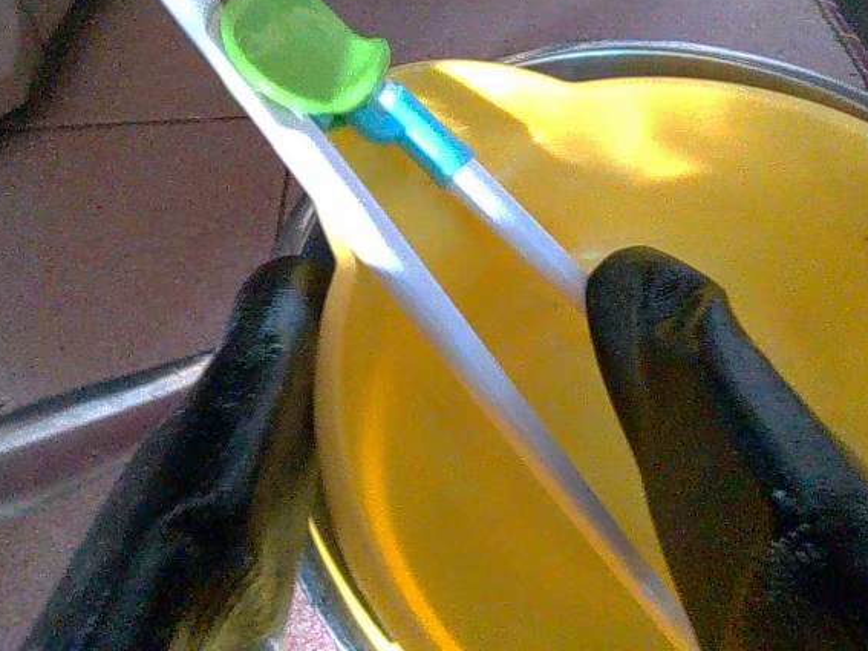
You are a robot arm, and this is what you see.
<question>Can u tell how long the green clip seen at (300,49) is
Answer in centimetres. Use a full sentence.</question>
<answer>End to end, the green clip seen at (300,49) spans about 3.0 centimetres.</answer>
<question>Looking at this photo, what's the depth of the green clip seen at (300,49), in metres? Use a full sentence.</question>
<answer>The green clip seen at (300,49) lies at roughly 0.106 metres from the camera.</answer>
